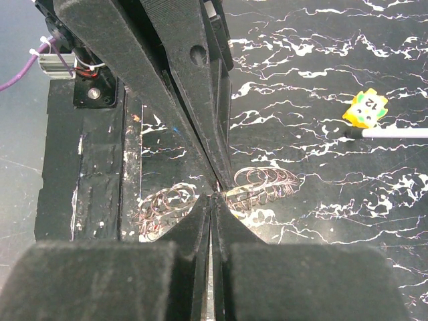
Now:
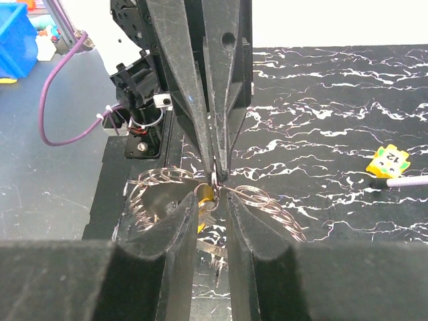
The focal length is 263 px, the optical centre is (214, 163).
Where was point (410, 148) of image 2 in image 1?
[390, 92]
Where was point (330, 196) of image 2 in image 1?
[304, 148]
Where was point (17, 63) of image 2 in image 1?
out of view
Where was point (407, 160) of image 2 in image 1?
[385, 106]
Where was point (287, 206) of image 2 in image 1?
[260, 159]
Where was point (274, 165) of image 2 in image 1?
[247, 113]
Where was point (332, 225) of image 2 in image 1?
[303, 178]
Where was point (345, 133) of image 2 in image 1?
[325, 74]
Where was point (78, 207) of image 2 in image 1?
[27, 170]
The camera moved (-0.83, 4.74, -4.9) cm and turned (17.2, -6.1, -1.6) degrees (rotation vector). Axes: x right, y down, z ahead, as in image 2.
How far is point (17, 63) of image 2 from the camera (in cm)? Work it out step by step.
In image 1: out of view, so can't triangulate
Depth by eye: about 62.9 cm
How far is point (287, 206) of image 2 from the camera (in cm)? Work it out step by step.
In image 1: (260, 159)
Lens distortion: small
Without the rotation = (260, 159) rotated by (-17.2, 6.1, 1.6) degrees = (291, 243)
Disparity in y = 243 - 206 = 37 px
Pixels from centre = 243 - 163 = 80 px
Depth = (focal length * move down - pixels from centre * move ahead) / disparity = (263 * 4.74 - 80 * (-4.9)) / 37 = (1246.62 - (-392)) / 37 = 1638.62 / 37 = 44.3 cm
